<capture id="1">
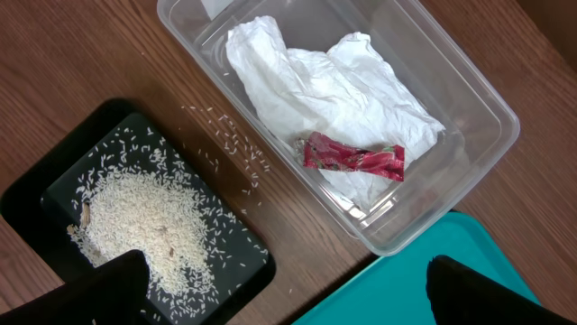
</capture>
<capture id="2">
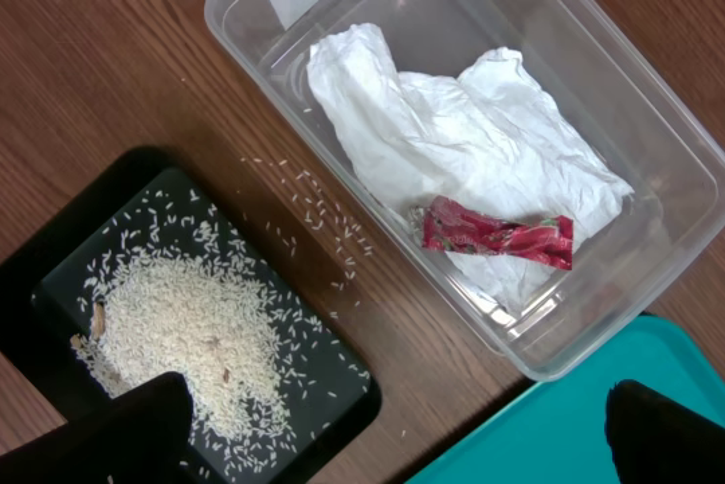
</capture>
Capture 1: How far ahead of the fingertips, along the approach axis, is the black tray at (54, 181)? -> about 9.3 inches
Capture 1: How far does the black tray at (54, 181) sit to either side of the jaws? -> left: 11.3 inches
